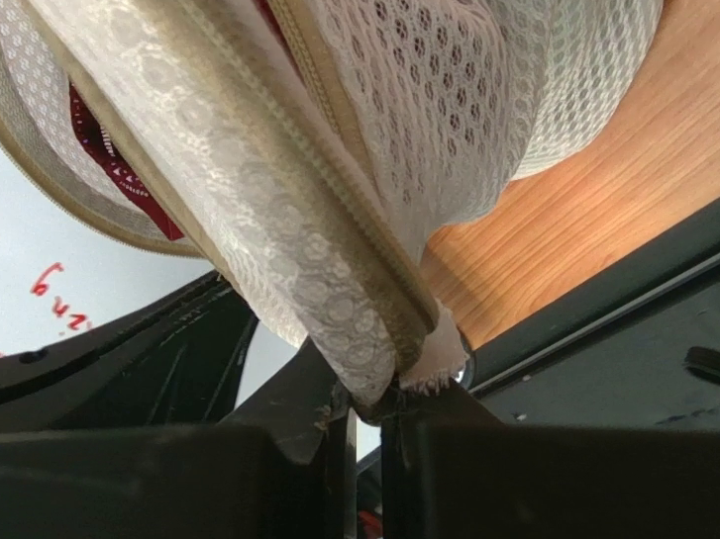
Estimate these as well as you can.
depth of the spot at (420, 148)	4.7 inches
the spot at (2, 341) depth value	15.0 inches
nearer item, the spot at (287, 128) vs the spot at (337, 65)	the spot at (287, 128)
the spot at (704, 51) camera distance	7.3 inches
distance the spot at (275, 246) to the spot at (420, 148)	1.8 inches
